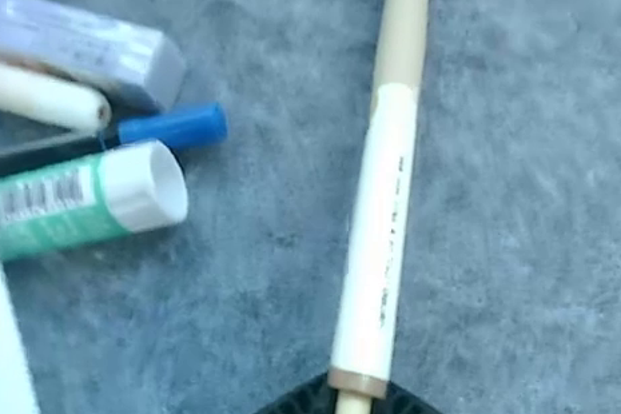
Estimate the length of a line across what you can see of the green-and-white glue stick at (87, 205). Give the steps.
Real size ≈ 2.0 cm
Opposite edges: (75, 159), (96, 241)
Apparent size = √((96 - 75)² + (241 - 159)²) = 85 px
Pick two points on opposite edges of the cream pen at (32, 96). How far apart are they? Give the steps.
Real size ≈ 1.2 cm
Opposite edges: (26, 117), (40, 72)
Apparent size = √((40 - 26)² + (117 - 72)²) = 47 px
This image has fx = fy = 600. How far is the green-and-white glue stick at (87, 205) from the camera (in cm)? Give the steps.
Depth = focal length · real size / apparent size = 600 · 2.0 / 85 = 14.1 cm
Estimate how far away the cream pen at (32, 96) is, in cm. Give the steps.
Depth = focal length · real size / apparent size = 600 · 1.2 / 47 = 15.3 cm
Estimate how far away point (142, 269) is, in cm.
15.6
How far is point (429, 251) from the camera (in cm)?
15.0
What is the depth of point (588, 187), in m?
0.15
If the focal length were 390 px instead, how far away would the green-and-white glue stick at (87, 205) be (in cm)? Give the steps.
Depth = focal length · real size / apparent size = 390 · 2.0 / 85 = 9.2 cm
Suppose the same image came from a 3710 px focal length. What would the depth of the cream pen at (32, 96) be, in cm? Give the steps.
Depth = focal length · real size / apparent size = 3710 · 1.2 / 47 = 94.7 cm
